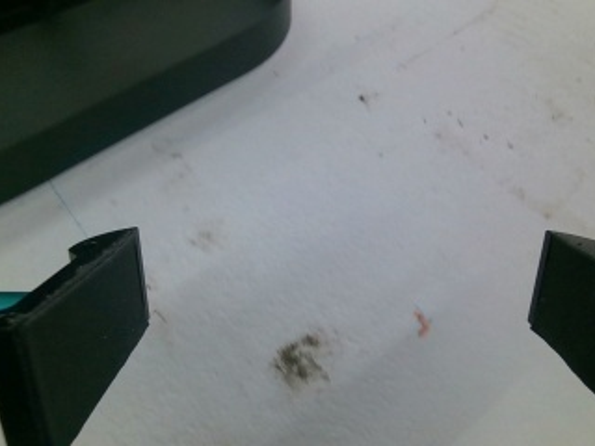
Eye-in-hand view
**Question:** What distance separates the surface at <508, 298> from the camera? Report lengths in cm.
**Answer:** The surface at <508, 298> sits about 18.3cm away.

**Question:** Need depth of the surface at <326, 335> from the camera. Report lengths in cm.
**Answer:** Estimated at 17.5cm.

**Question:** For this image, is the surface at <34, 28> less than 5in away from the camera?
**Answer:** Nope.

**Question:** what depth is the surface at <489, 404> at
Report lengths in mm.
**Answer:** Maybe 161mm.

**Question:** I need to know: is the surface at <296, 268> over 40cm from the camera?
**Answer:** Nope.

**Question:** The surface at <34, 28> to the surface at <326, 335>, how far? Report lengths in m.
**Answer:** Straight line: 0.281m.

